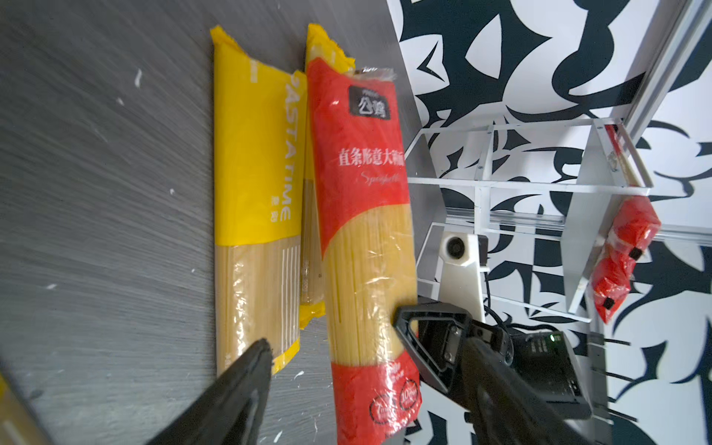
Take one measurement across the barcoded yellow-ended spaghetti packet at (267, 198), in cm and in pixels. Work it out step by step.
True size ≈ 7.9 cm
Opposite edges: (214, 200), (302, 198)
Size in pixels = √((302 - 214)² + (200 - 198)²) = 88 px
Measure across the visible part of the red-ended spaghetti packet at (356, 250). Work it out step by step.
True size ≈ 7.2 cm
Opposite edges: (322, 253), (412, 246)
Size in pixels = √((412 - 322)² + (253 - 246)²) = 90 px
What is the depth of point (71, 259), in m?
0.14
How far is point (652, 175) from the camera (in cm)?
59.3
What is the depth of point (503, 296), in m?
0.82
